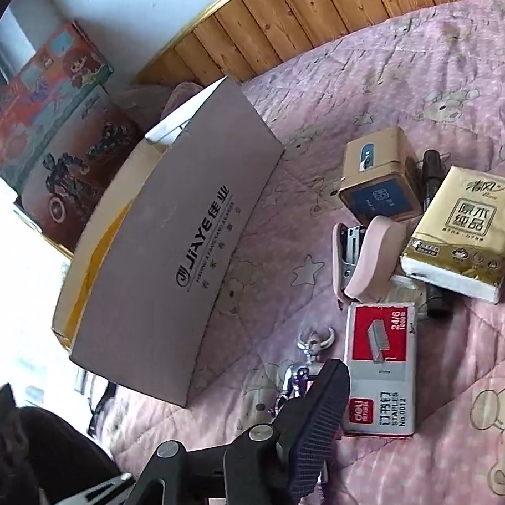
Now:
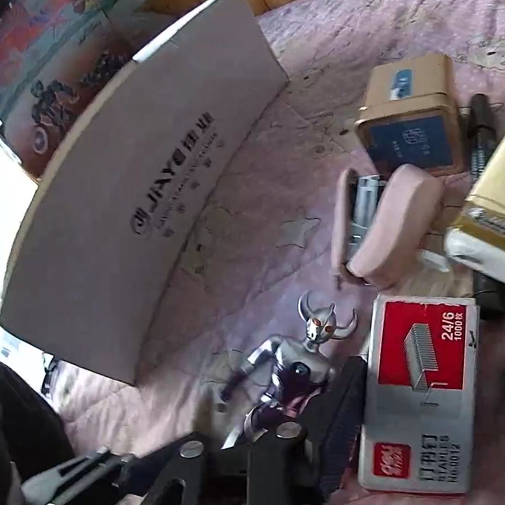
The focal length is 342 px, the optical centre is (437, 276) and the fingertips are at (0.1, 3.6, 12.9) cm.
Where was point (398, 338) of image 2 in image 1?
[364, 330]
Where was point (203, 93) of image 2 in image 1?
[217, 171]
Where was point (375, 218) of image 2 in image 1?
[359, 257]
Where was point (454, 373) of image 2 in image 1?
[401, 350]
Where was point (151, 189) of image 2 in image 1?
[189, 251]
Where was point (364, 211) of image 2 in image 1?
[352, 253]
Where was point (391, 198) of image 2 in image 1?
[368, 242]
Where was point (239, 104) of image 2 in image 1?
[248, 176]
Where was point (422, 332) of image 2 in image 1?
[379, 325]
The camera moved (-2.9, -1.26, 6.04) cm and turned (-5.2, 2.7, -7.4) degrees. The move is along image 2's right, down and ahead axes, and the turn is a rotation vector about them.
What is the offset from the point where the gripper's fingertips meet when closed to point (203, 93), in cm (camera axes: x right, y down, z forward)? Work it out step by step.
Match in image 1: (217, 171)
Lens distortion: too large to triangulate
Estimated depth ~ 18.5 cm
Right of the camera ~ -17.8 cm
Down from the camera ~ -13.8 cm
Offset = (right, down, depth) - fingertips = (-17.8, -13.8, 18.5) - (0.1, 3.6, 12.9) = (-17.9, -17.4, 5.6) cm
If I closed now, would that point be between the fingertips? no
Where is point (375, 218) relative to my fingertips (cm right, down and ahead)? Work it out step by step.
Match in image 1: (359, 257)
Lens distortion: small
Corrected for the turn = (359, 257) rotated by (5.2, -2.7, 7.4) degrees = (346, 214)
Parallax in x = 346 - 375 = -29 px
Pixels from centre = 346 - 437 = -91 px
Depth = (focal length * move right - pixels from centre * move ahead) / parallax = (342 * (-2.9) - (-91) * 6.04) / (-29) = (-991.8 - (-549.64)) / (-29) = -442.16 / (-29) = 15.2 cm
Right of the camera = (x - centre x) * depth / focal length = (375 - 437) * 15.2 / 342 = -2.8 cm
Down from the camera = (y - centre y) * depth / focal length = (218 - 276) * 15.2 / 342 = -2.6 cm
Offset = (right, down, depth) - fingertips = (-2.8, -2.6, 15.2) - (0.1, 3.6, 12.9) = (-2.9, -6.2, 2.3) cm
If I closed now, would that point be between the fingertips? no
